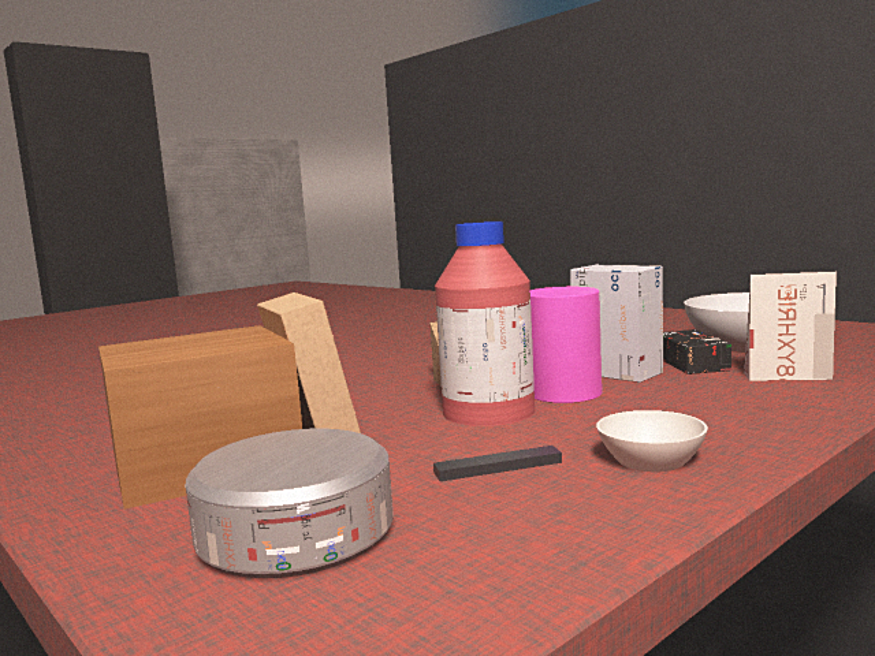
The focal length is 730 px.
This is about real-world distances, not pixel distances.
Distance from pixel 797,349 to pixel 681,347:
8 cm
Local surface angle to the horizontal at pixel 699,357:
90°
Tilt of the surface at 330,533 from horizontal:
90°
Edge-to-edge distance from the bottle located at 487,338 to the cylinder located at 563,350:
1 cm
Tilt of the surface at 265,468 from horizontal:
0°
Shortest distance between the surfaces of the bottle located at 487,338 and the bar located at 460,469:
6 cm
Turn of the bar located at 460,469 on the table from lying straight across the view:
14°
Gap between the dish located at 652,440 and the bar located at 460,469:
2 cm
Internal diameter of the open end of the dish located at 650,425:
5 cm
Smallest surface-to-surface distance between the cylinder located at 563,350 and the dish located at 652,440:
9 cm
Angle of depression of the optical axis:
10°
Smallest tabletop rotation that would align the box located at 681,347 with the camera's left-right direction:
85°
